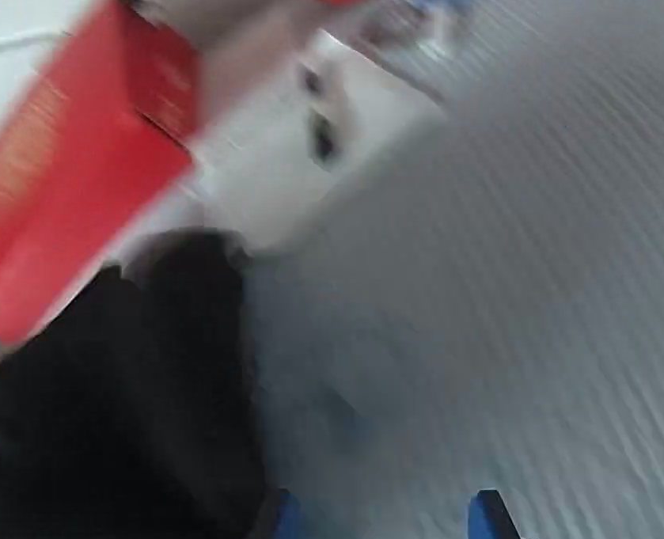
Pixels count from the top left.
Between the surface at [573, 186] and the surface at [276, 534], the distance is 224 mm.
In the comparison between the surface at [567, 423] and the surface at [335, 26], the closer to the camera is the surface at [567, 423].
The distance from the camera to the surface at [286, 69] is 442 mm.
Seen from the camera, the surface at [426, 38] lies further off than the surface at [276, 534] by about 265 mm.
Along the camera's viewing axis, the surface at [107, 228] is 472 mm out.
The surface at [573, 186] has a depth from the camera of 232 mm.
